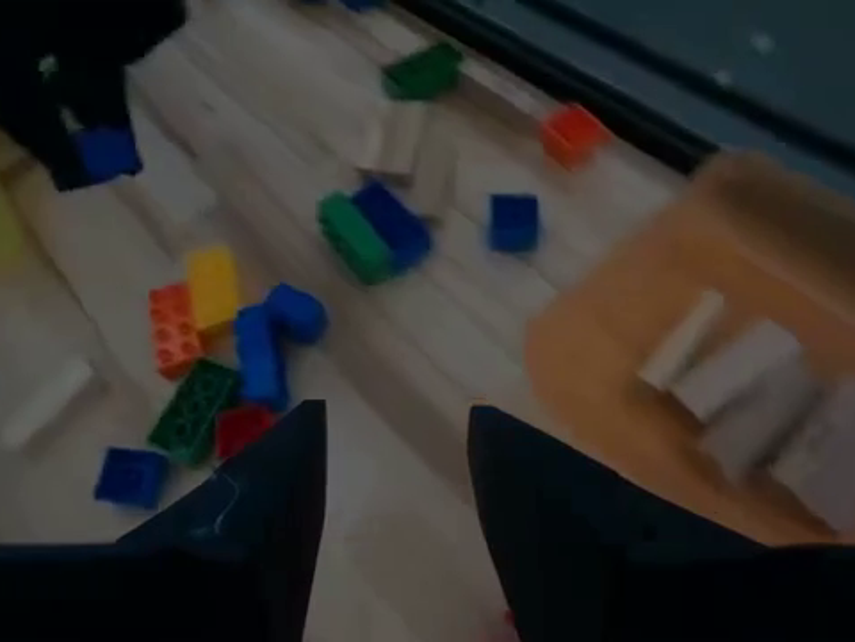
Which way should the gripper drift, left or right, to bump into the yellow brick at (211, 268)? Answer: left
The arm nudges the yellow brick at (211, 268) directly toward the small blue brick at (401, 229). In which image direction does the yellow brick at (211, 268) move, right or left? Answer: right
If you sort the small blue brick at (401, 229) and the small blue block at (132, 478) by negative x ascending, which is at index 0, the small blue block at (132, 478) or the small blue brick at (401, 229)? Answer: the small blue brick
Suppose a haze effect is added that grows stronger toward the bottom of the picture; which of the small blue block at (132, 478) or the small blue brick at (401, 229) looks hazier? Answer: the small blue block
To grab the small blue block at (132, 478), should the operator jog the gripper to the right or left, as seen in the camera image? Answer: left
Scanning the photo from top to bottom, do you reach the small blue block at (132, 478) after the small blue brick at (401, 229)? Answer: yes
